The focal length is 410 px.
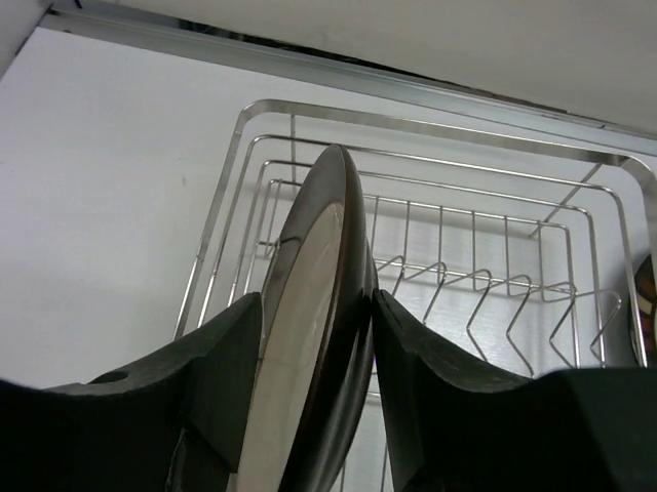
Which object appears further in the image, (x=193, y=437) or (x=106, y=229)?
(x=106, y=229)

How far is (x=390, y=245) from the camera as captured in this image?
382 mm

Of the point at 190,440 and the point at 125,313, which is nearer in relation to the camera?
the point at 190,440

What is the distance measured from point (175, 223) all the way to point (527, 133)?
15.06 inches

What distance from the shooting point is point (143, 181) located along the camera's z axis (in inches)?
15.43

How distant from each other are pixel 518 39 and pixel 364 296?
39.0 cm

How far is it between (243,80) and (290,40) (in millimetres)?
73

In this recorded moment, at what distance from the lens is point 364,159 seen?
41.8 cm

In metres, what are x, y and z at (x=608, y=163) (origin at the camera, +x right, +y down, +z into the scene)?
(0.212, -0.065, 0.306)

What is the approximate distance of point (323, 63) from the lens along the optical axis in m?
0.467

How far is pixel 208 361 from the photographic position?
87mm

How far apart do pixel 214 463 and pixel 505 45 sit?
1.506 feet

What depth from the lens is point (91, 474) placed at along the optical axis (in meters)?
0.051

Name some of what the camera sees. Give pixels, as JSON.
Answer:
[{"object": "dark-rimmed cream plate", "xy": [309, 236]}]

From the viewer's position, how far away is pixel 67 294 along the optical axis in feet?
1.140

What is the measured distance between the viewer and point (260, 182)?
0.397 meters

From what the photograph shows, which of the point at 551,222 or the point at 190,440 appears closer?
the point at 190,440

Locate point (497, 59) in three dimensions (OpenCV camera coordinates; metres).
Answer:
(0.177, -0.201, 0.427)
